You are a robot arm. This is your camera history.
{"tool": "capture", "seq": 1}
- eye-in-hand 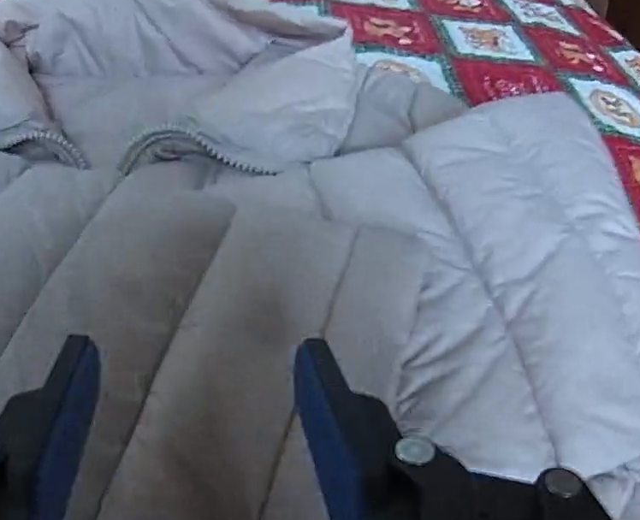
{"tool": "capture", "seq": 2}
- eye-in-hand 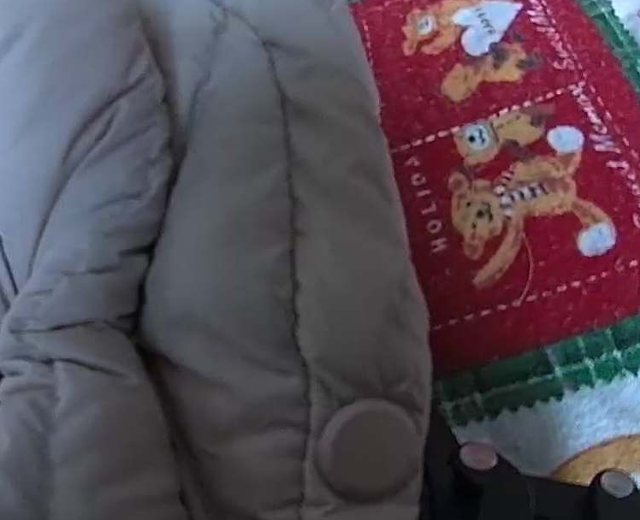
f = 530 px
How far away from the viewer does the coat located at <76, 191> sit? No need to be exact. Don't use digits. eighty millimetres
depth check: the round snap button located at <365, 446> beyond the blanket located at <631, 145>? no
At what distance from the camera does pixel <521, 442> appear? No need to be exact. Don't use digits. one hundred four millimetres
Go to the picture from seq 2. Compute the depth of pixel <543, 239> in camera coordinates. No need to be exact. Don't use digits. one hundred twenty-five millimetres
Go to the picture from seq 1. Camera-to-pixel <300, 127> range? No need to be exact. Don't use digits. two hundred fifty-four millimetres
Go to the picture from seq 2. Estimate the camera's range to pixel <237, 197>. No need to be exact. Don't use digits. eighty-four millimetres
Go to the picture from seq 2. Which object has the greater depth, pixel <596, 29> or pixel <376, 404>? pixel <596, 29>
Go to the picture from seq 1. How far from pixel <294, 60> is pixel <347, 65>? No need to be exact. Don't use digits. thirty millimetres
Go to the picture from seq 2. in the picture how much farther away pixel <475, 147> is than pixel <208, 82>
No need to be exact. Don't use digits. fifty-six millimetres
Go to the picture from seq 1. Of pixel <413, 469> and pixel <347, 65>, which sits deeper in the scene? pixel <347, 65>
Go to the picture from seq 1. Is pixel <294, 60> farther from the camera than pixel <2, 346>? yes
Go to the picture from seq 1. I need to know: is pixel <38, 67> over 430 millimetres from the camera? no
